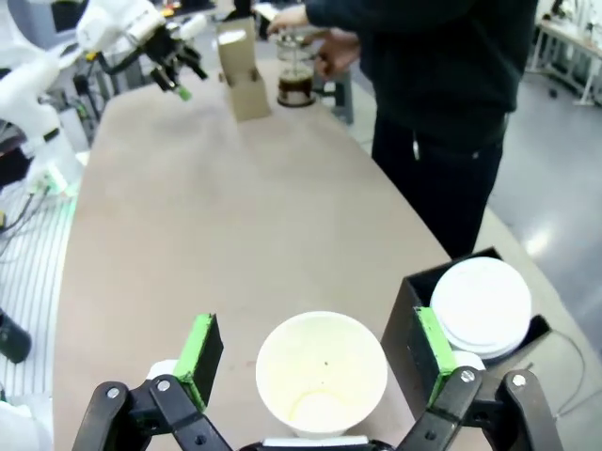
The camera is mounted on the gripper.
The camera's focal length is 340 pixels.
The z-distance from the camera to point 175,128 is 0.773 meters.
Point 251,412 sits 0.343 meters from the camera.
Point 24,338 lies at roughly 0.512 meters from the camera.
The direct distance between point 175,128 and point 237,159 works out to 0.237 meters.
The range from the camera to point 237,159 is 0.665 meters.
